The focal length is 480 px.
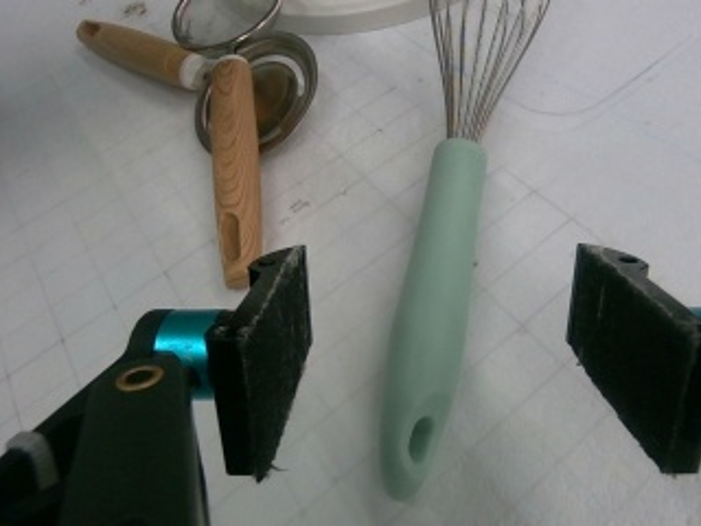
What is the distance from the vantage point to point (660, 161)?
7.26 inches

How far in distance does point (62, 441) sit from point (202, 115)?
0.693 feet

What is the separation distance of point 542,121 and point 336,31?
137 millimetres

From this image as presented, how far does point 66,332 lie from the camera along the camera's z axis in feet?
0.679

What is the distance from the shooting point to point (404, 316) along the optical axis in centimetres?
15.5

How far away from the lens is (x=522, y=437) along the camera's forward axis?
144mm

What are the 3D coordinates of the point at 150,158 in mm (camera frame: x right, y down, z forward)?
(-103, -54, 255)

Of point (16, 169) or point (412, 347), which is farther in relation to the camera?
point (16, 169)

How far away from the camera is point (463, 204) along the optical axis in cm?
17.3

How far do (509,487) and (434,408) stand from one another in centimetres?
3.3

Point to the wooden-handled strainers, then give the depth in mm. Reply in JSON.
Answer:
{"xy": [233, 165], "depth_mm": 207}

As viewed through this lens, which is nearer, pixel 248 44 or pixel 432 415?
pixel 432 415

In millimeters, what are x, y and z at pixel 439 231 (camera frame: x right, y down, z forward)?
(32, -11, 168)

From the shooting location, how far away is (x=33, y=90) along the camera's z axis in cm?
31.5

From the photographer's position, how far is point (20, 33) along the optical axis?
36.2cm

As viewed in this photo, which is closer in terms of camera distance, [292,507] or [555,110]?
[292,507]

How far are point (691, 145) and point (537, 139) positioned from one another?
2.43 inches

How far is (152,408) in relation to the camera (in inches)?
2.47
